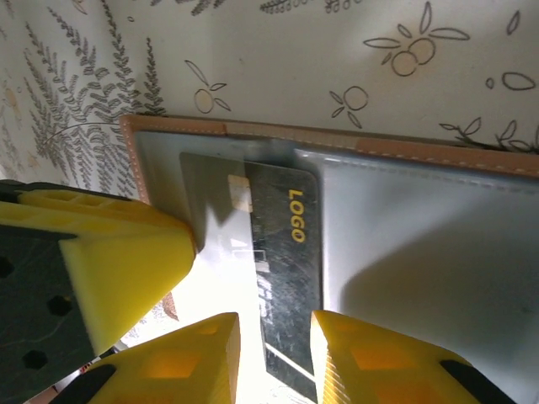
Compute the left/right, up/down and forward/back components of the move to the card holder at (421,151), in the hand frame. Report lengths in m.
Right by 0.031 m / up by 0.052 m / back by 0.001 m.

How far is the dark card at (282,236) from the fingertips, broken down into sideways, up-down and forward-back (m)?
Right by 0.002 m / up by 0.017 m / forward by 0.021 m.

